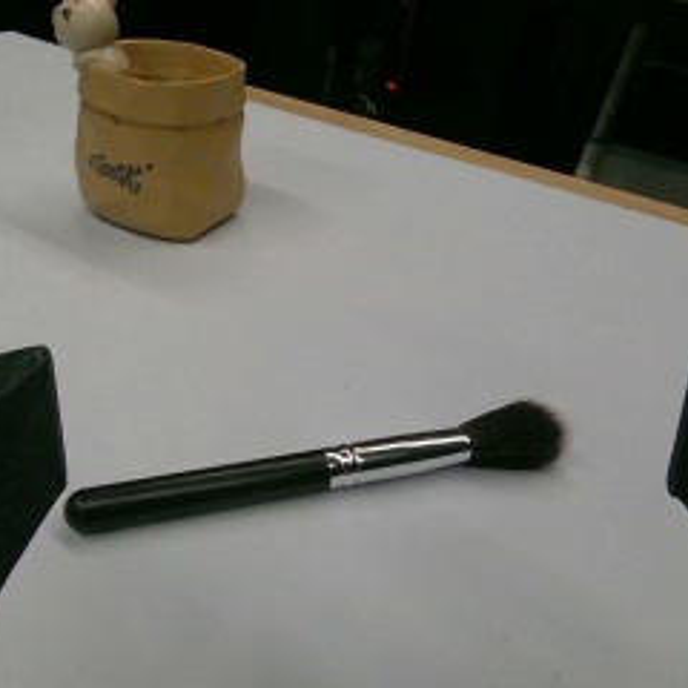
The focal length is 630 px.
Input: To grasp the tan bag-shaped holder, what opening width is needed?
Output: Around 3.0 inches
